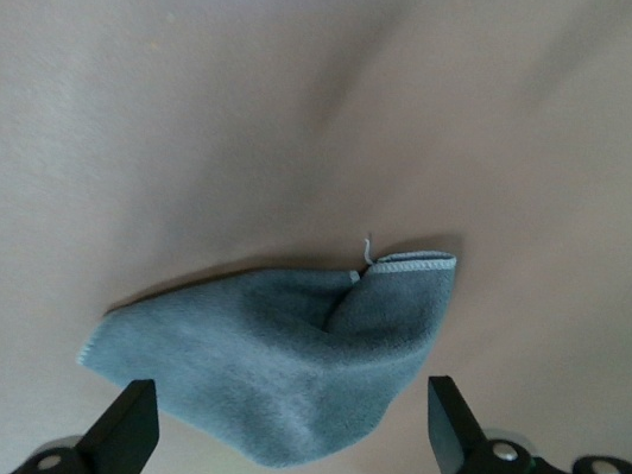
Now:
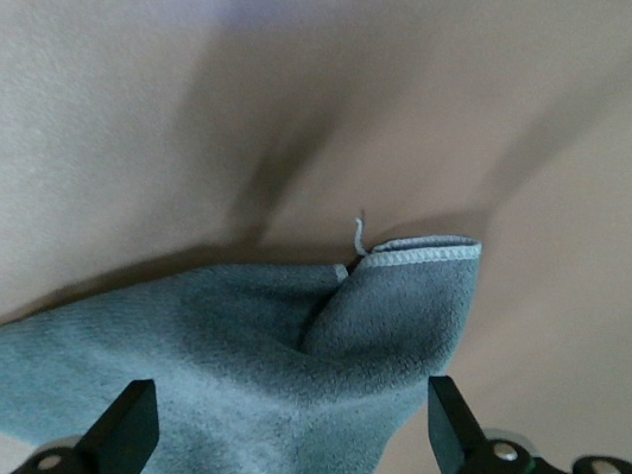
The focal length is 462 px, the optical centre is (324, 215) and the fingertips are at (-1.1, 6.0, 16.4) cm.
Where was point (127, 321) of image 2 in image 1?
[207, 307]
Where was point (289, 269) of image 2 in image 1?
[317, 273]
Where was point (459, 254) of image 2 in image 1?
[438, 265]
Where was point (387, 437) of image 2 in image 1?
[388, 400]
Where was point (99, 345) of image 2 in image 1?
[187, 323]
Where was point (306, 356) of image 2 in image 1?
[328, 334]
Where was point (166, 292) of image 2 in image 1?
[233, 288]
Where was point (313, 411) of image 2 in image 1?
[332, 371]
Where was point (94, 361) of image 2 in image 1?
[182, 334]
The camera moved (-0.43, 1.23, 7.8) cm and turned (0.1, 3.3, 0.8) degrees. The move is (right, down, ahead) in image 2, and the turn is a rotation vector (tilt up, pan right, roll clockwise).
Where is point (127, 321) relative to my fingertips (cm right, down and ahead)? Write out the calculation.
Match in image 1: (207, 307)
Lens distortion: small
Corrected for the turn = (207, 307) rotated by (-0.1, -3.3, -0.8) degrees = (180, 311)
Disparity in x = 180 − 127 = 53 px
Pixels from centre = 180 − 324 = -144 px
Depth = (focal length × move right − pixels from centre × move ahead) / disparity = (462 × (-0.43) − (-144) × 7.8) / 53 = (-198.66 − (-1123.2)) / 53 = 924.54 / 53 = 17.4 cm
Right of the camera = (x − centre x) × depth / focal length = (127 − 324) × 17.4 / 462 = -7.4 cm
Down from the camera = (y − centre y) × depth / focal length = (321 − 215) × 17.4 / 462 = 4.0 cm
From the fingertips = (right, down, depth) − fingertips = (-7.4, 4.0, 17.4) − (-1.1, 6.0, 16.4) = (-6.3, -2.0, 1.0) cm
If I closed now, would that point be between the fingertips? no
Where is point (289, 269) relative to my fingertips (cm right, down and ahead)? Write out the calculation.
Match in image 1: (317, 273)
Lens distortion: small
Corrected for the turn = (317, 273) rotated by (-0.1, -3.3, -0.8) degrees = (291, 274)
Disparity in y = 274 − 269 = 5 px, too small to triangulate
Estimated depth ≈ 19.3 cm
Right of the camera = (x − centre x) × depth / focal length = (289 − 324) × 19.3 / 462 = -1.5 cm
Down from the camera = (y − centre y) × depth / focal length = (269 − 215) × 19.3 / 462 = 2.3 cm
From the fingertips = (right, down, depth) − fingertips = (-1.5, 2.3, 19.3) − (-1.1, 6.0, 16.4) = (-0.4, -3.7, 2.9) cm
If I closed now, would that point be between the fingertips? no
